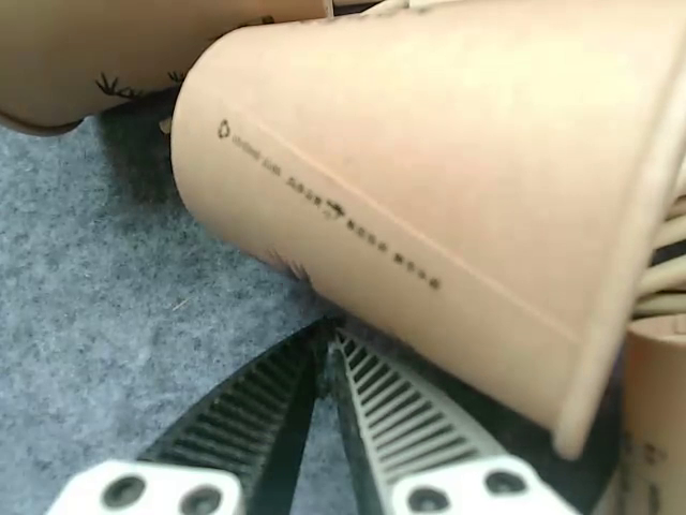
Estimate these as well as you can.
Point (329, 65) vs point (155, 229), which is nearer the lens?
point (329, 65)

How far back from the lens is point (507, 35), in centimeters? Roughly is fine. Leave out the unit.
7

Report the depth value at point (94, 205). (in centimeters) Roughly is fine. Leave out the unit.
16

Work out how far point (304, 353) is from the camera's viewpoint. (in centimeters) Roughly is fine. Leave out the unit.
12

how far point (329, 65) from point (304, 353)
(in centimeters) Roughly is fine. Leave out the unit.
7

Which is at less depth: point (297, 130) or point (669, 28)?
point (669, 28)

